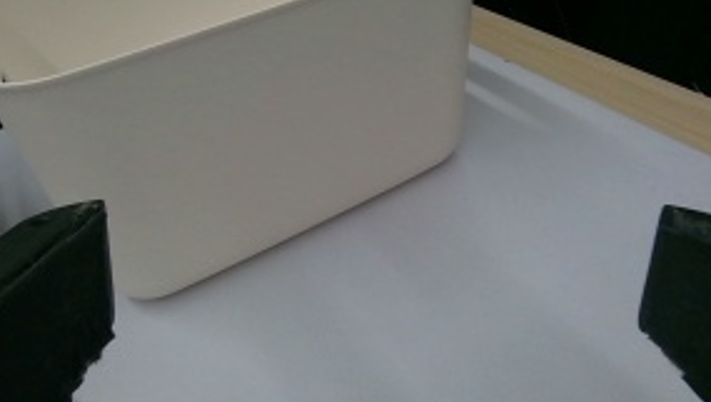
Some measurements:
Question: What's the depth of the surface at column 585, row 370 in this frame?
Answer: Approx. 0.248 m.

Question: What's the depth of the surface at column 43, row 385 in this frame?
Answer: Approx. 0.067 m.

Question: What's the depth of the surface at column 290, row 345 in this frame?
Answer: Approx. 0.270 m.

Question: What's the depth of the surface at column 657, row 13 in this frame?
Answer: Approx. 1.211 m.

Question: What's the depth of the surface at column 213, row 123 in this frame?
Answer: Approx. 0.241 m.

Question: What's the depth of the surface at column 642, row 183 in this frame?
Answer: Approx. 0.332 m.

